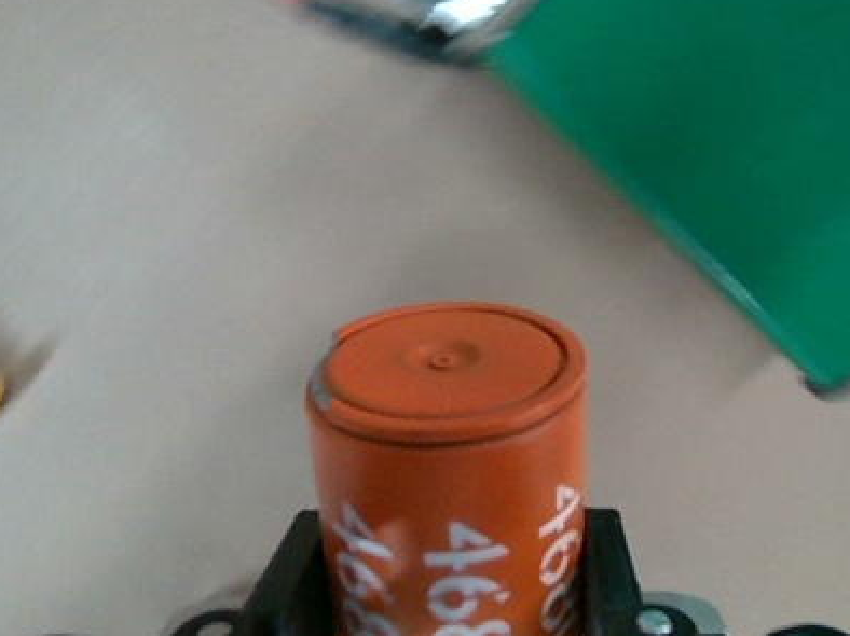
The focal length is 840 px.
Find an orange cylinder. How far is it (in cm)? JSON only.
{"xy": [445, 406], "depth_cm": 12.2}
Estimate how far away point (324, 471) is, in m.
0.128
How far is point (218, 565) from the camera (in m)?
0.351
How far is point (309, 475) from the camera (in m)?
0.339
